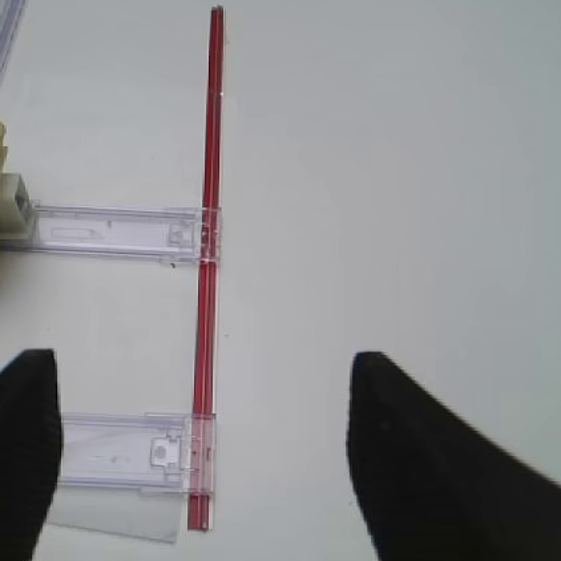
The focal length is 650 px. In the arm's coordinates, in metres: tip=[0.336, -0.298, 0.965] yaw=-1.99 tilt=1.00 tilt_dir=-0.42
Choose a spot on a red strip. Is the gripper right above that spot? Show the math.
Red strip: at (206, 322)
Where the gripper would land: below the picture
Offset right in the picture ≈ 0.005 m
Offset up in the picture ≈ 0.127 m
Picture right, in the arm's axes = (cos(yaw), sin(yaw)) = (cos(-1.99), sin(-1.99)) = (-0.407, -0.913)
Picture up, in the arm's axes = (-sin(yaw), cos(yaw)) = (0.913, -0.407)
Move = offset right × picture right + offset up × picture up = 0.005 × (-0.407, -0.913) + 0.127 × (0.913, -0.407) = (0.114, -0.056) m
Target = tip + move = (0.336, -0.298) + (0.114, -0.056) = (0.450, -0.354) m
Length of the move = √(0.114² + (-0.056)²) = 0.127 m
Lined up (within 0.02 m)? 0.127 ≥ 0.02, so no
